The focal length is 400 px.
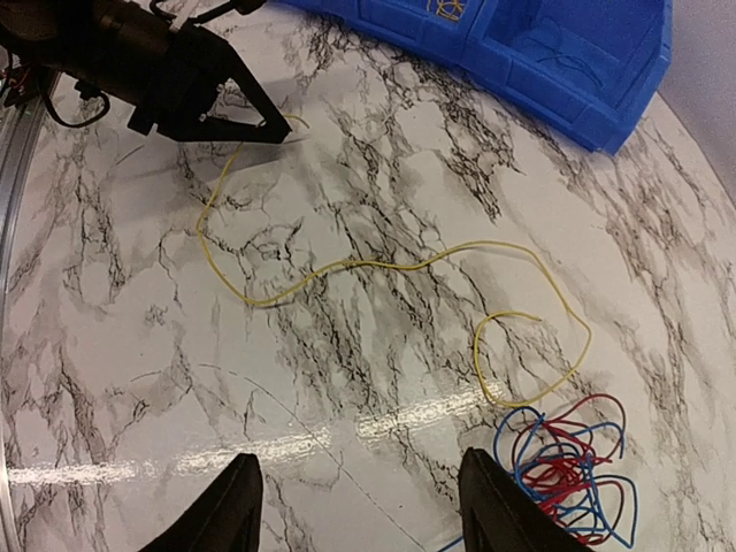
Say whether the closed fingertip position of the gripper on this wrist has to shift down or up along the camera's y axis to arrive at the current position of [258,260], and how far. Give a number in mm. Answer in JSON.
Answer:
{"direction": "up", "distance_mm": 60}

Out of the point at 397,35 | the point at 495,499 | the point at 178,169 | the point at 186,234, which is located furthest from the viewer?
the point at 397,35

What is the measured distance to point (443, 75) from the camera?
12.97 inches

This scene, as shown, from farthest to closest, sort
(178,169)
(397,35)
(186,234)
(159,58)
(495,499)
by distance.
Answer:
(397,35), (178,169), (186,234), (159,58), (495,499)

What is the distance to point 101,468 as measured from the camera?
7.38 inches

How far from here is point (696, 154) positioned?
31.8 centimetres

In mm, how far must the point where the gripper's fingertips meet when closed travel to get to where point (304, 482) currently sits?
123

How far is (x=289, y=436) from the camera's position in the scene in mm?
205

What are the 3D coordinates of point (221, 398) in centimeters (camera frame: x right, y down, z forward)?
(-7.9, 7.2, 21.2)

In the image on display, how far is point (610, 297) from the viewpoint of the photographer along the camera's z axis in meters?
0.245

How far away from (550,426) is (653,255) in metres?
0.174

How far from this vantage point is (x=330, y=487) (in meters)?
0.195

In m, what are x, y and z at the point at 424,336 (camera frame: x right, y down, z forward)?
(0.039, 0.037, 0.231)

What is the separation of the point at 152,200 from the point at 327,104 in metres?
0.159

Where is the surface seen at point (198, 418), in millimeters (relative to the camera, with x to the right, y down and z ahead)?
(-92, 84, 206)

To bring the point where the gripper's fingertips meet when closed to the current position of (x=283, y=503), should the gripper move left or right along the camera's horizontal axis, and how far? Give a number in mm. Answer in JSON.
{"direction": "left", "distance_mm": 42}

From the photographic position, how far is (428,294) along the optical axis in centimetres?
24.2

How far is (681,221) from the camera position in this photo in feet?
0.914

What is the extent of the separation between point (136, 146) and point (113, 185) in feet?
0.136

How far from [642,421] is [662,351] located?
0.187 feet

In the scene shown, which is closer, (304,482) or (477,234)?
(304,482)

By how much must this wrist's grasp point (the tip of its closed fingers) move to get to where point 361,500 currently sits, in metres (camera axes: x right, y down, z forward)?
(0.001, 0.072, 0.098)

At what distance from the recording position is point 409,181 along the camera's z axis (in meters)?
0.277

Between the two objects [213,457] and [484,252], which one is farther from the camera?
[484,252]

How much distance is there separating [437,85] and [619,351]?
0.263 meters

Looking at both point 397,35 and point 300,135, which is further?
point 397,35

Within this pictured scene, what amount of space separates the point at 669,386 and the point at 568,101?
231 millimetres
